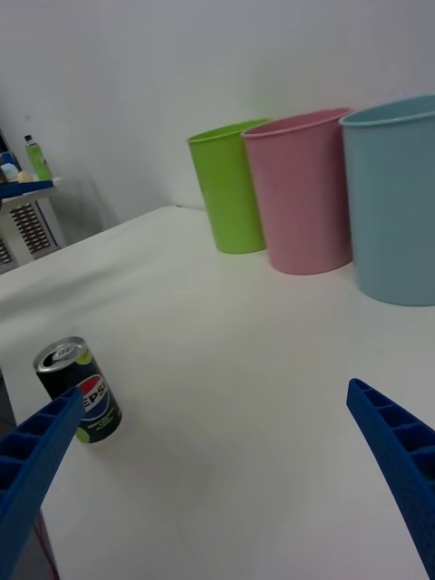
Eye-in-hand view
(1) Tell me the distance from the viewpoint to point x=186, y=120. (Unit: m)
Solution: 0.898 m
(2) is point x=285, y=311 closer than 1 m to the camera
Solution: yes
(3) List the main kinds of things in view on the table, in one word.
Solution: Bins, can
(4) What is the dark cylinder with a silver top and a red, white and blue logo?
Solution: It is a Pepsi can.
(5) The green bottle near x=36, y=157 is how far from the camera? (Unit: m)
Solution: 1.630 m
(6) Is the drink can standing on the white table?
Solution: Yes, it is.
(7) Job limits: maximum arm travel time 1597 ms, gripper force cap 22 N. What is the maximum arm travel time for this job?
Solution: 1597 ms
